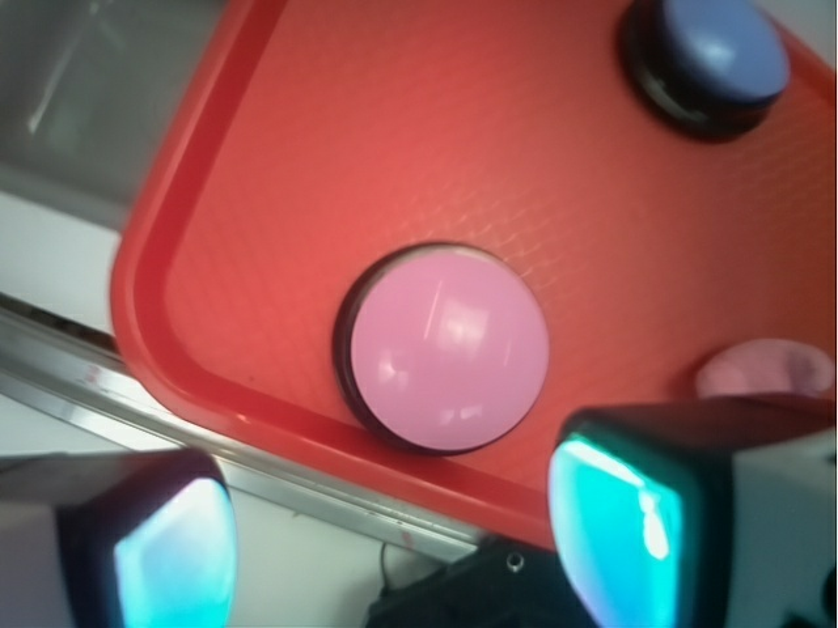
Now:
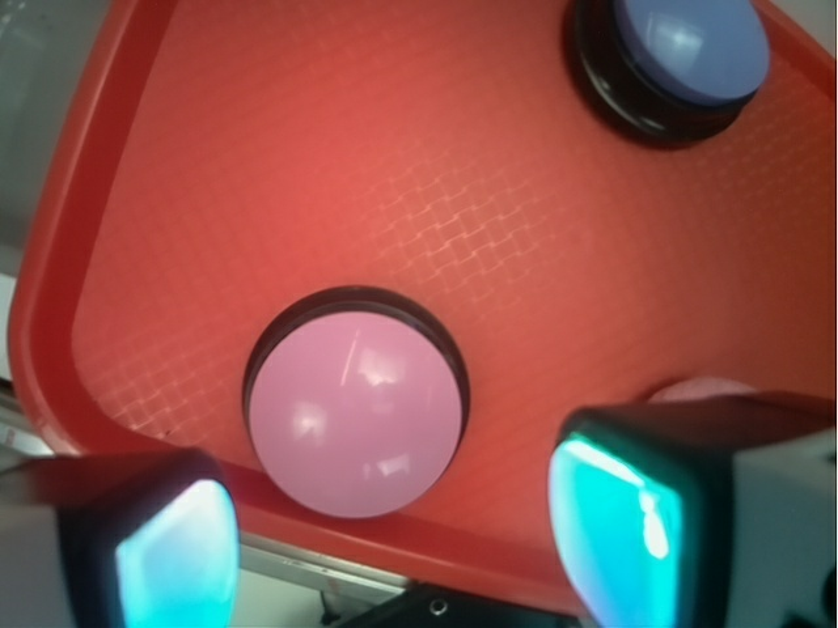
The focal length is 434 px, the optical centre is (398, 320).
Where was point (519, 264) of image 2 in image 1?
[585, 234]
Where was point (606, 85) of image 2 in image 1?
[657, 84]
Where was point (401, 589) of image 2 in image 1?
[474, 546]
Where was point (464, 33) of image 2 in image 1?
[533, 38]
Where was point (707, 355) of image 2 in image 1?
[754, 327]
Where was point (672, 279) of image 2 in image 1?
[719, 255]
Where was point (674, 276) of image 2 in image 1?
[721, 253]
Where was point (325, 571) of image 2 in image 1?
[400, 523]
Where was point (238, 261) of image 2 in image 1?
[332, 218]
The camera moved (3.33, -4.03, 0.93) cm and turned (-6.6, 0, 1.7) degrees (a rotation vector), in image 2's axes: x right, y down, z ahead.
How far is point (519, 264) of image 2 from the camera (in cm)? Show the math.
Same point in image 1: (585, 234)
Lens distortion: small
Corrected for the turn = (585, 234) rotated by (6.6, 0, -1.7) degrees = (587, 175)
Disparity in y = 175 − 264 = -89 px
Pixels from centre = 175 − 320 = -145 px
Depth = (focal length × move down − pixels from centre × move ahead) ÷ disparity = (434 × (-4.03) − (-145) × 0.93) ÷ (-89) = (-1749.02 − (-134.85)) ÷ (-89) = -1614.17 ÷ (-89) = 18.1 cm
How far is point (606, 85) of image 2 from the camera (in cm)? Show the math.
Same point in image 1: (657, 84)
Lens distortion: too large to triangulate
Depth ≈ 16.7 cm
